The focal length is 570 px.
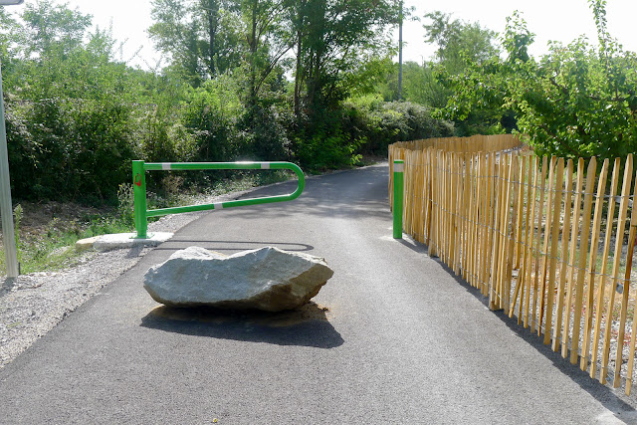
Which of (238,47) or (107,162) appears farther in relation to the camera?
(238,47)

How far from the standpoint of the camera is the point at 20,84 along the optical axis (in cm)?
1427

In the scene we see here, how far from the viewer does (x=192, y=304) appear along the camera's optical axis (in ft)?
17.4

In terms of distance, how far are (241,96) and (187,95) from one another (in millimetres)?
4709

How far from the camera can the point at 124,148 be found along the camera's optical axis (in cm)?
1512

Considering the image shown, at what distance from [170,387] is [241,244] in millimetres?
4978

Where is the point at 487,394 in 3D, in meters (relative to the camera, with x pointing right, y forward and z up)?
(1.13, 3.79, -1.22)

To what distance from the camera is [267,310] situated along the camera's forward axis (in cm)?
530

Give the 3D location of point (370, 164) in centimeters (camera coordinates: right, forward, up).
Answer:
(272, 2952, 249)

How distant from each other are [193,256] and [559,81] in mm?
6698

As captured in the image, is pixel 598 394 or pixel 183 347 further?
pixel 183 347

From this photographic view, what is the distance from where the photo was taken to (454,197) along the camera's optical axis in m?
7.11

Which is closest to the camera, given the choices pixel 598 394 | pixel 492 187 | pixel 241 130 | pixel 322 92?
pixel 598 394

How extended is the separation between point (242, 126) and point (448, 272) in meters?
16.4

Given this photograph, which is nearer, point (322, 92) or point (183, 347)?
point (183, 347)

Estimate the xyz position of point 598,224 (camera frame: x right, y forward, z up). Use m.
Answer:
(1.93, 3.90, -0.08)

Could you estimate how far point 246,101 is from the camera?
24000 millimetres

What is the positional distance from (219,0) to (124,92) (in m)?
29.2

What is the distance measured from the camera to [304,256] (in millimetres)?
5441

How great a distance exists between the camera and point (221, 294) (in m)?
5.22

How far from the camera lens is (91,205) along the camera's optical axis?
14516 mm

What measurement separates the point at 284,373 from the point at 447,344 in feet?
4.71

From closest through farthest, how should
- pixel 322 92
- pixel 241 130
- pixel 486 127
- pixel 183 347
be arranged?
pixel 183 347
pixel 241 130
pixel 322 92
pixel 486 127
